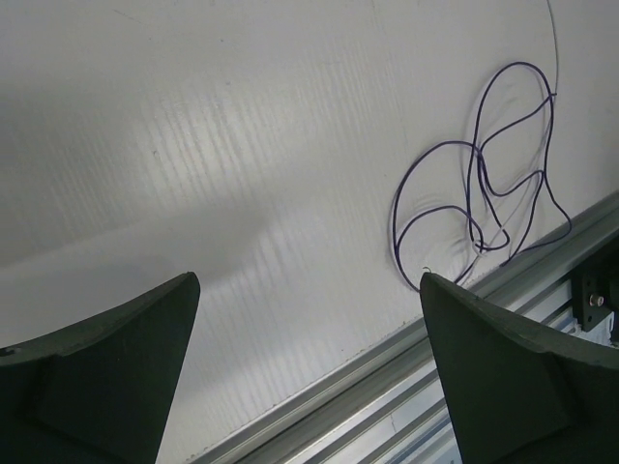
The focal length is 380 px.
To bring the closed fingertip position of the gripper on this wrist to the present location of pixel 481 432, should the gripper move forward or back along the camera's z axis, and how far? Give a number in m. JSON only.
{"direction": "back", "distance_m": 0.051}

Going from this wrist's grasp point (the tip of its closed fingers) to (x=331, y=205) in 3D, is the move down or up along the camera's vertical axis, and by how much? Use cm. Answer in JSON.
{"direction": "up", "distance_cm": 3.5}

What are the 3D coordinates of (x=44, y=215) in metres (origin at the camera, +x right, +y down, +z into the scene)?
(-0.106, -0.009, 0.149)

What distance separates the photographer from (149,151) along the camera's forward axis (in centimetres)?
16.2

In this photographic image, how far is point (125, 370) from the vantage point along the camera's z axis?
9.3cm

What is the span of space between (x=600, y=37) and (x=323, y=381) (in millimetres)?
346

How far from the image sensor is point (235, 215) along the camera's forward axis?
18.6 centimetres

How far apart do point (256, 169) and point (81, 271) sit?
89 mm

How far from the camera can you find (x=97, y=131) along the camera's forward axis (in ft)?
0.50

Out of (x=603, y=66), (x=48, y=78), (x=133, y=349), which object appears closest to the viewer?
(x=133, y=349)

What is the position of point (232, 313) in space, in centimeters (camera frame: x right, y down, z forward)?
(-4.1, 3.9, 19.5)

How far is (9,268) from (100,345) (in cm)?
9.6

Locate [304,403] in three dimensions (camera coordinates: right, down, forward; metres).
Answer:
(-0.005, 0.100, 0.228)

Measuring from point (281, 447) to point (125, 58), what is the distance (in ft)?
0.72

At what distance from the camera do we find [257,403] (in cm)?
21.2

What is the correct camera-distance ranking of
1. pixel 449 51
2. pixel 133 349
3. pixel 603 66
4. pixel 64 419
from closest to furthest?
pixel 64 419 → pixel 133 349 → pixel 449 51 → pixel 603 66

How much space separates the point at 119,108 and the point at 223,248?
0.248 ft

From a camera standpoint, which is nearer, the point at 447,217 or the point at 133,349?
the point at 133,349

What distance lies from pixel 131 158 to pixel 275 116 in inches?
2.73

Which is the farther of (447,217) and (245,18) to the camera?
(447,217)

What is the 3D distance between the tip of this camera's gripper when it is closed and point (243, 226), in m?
0.06

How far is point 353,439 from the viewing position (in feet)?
0.83

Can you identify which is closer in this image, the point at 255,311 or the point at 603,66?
the point at 255,311

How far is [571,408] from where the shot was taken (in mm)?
63

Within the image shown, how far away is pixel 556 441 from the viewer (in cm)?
6.9

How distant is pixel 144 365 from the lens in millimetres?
104

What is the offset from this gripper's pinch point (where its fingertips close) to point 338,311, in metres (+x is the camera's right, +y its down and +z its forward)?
(0.017, 0.027, 0.078)
